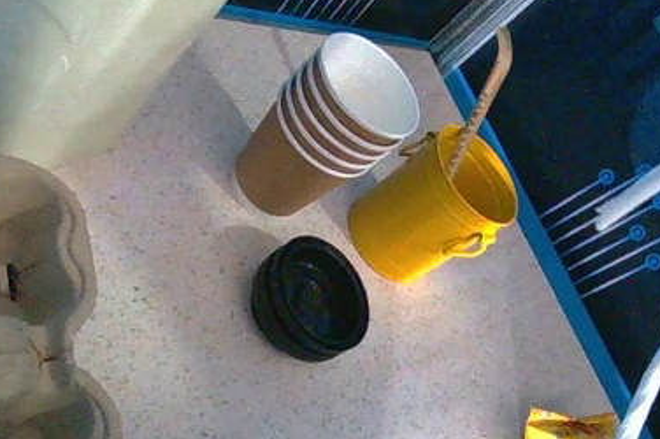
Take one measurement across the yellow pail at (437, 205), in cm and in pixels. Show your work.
Physical size ≈ 14.5 cm
Endpoints: (374, 269), (492, 151)
Size in pixels = √((492 − 374)² + (269 − 151)²) = 167 px
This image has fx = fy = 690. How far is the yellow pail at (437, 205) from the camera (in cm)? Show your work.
Distance = focal length × physical size ÷ size in pixels = 690 × 14.5 ÷ 167 = 59.9 cm
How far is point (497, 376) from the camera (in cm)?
64.4
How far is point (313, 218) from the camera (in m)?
0.590
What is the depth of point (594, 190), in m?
0.800
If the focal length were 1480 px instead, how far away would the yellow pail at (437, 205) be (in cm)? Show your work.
Distance = focal length × physical size ÷ size in pixels = 1480 × 14.5 ÷ 167 = 128.5 cm
